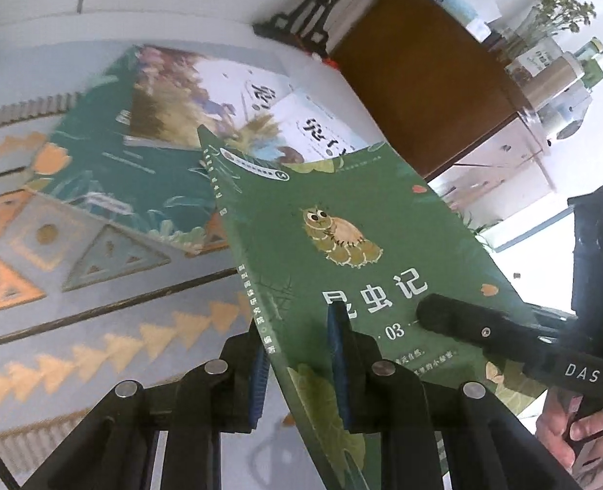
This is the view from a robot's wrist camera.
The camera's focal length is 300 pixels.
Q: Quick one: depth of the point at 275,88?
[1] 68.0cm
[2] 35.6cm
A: 2
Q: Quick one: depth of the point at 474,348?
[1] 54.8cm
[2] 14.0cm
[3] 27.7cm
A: 2
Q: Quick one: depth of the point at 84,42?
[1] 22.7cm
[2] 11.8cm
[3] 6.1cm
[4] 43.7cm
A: 1
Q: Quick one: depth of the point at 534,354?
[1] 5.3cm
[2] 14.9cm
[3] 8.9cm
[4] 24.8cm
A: 3
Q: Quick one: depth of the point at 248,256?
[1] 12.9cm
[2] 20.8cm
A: 1
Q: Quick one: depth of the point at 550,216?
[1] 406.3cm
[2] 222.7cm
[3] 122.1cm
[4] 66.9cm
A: 3
